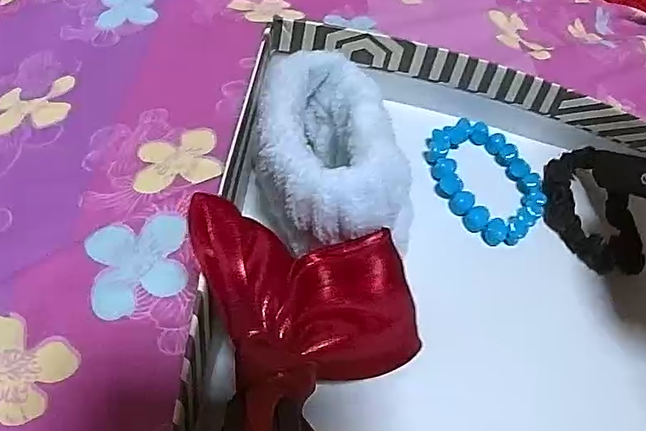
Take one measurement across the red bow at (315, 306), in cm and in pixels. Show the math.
True span ≈ 4.9 cm
Opposite edges: (228, 330), (406, 283)
Span in pixels = √((406 − 228)² + (330 − 283)²) = 184 px
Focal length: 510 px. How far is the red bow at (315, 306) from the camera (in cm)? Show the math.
Distance from the camera = focal length × true span ÷ span in pixels = 510 × 4.9 ÷ 184 = 13.6 cm
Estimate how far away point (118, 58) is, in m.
0.242
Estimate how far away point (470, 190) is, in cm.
20.7
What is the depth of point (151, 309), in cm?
16.7
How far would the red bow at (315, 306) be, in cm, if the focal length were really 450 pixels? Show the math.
Distance from the camera = focal length × true span ÷ span in pixels = 450 × 4.9 ÷ 184 = 12.0 cm
